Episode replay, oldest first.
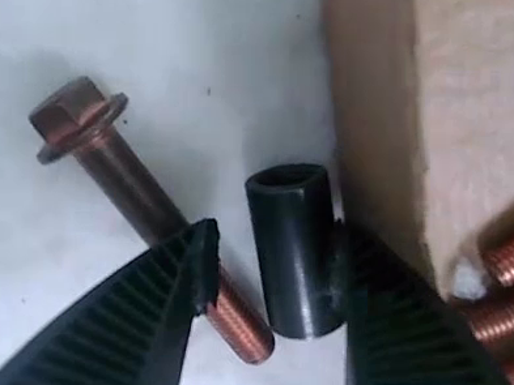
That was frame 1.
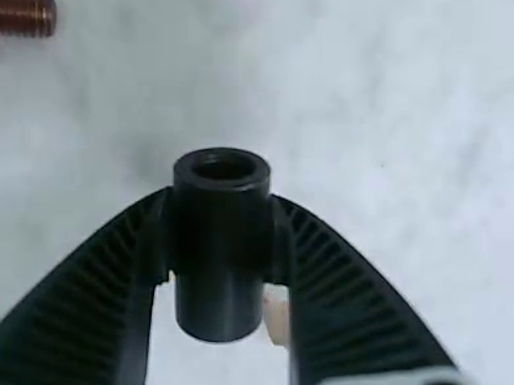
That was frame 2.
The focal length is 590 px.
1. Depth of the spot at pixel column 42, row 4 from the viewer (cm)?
roughly 13.0 centimeters
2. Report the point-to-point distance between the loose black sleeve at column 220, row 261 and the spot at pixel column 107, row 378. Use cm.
roughly 4.1 centimeters
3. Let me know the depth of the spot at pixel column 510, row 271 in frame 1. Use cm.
roughly 13.4 centimeters
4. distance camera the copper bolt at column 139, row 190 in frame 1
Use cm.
roughly 13.5 centimeters
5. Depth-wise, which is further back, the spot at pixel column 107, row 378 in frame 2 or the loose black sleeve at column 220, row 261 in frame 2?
the loose black sleeve at column 220, row 261 in frame 2
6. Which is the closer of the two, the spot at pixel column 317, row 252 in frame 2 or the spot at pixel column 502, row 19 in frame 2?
the spot at pixel column 317, row 252 in frame 2
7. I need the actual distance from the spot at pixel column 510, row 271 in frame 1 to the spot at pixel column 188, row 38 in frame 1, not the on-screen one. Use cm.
roughly 8.9 centimeters
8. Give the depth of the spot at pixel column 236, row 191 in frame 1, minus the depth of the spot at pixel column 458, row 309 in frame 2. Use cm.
-2.6 centimeters
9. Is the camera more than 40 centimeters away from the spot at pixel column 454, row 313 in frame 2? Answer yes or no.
no
